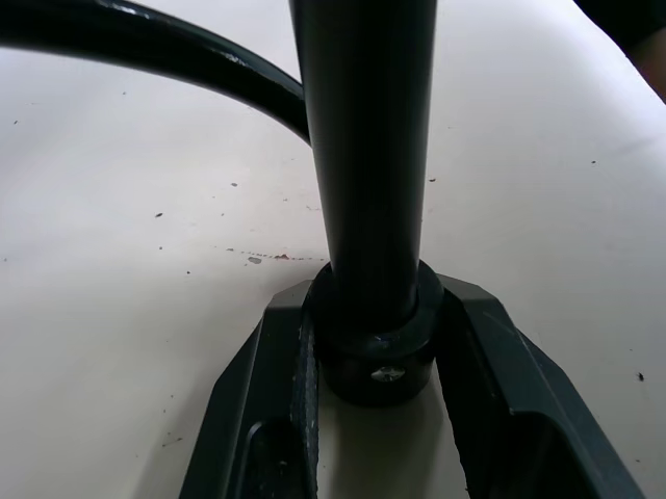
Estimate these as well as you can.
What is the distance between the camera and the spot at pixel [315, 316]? Looking through the camera, the spot at pixel [315, 316] is about 7.8 cm away.
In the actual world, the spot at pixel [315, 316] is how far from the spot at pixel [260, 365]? The segment joining the spot at pixel [315, 316] and the spot at pixel [260, 365] has a length of 1.7 cm.
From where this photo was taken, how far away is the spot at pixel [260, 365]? The camera is separated from the spot at pixel [260, 365] by 6.4 cm.
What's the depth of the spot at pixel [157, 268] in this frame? The spot at pixel [157, 268] lies at roughly 12.0 cm from the camera.
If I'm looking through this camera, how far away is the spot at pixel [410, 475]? The estimated depth of the spot at pixel [410, 475] from the camera is 8.3 cm.
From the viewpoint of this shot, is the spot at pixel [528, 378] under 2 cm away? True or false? False.
